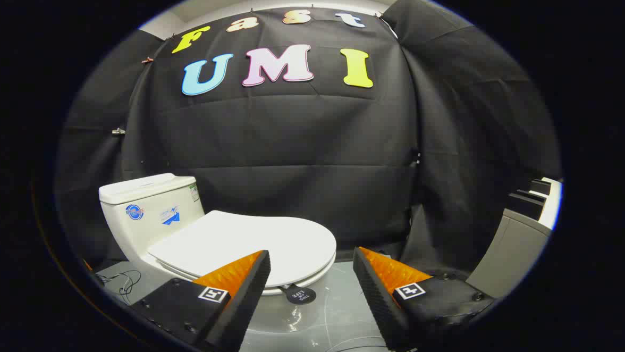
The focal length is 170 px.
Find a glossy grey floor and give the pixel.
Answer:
(314, 325)

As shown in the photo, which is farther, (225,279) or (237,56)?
(237,56)

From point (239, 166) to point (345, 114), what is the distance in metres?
0.57

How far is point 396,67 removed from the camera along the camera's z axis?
75.3 cm

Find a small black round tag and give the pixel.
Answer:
[297,295]

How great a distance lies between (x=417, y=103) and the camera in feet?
2.56

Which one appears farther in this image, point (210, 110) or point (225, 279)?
point (210, 110)

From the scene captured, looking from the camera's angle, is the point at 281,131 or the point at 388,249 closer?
the point at 281,131

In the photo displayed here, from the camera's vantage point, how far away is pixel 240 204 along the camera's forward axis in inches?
30.07

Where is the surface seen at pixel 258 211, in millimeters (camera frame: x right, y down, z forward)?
(-256, 190, 776)

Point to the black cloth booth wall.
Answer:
(307, 157)

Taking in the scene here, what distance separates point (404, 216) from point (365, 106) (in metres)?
0.72

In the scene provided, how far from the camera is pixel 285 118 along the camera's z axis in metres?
0.75

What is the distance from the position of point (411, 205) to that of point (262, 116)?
0.95 metres

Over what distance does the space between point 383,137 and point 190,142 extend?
97.2 centimetres

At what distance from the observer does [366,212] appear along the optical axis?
0.84 meters

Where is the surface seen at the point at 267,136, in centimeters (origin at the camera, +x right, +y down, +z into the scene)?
(-20.2, -20.3, 75.1)

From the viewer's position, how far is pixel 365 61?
74.2 centimetres

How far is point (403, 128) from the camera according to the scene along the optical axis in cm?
80.6

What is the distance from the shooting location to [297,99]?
0.75m
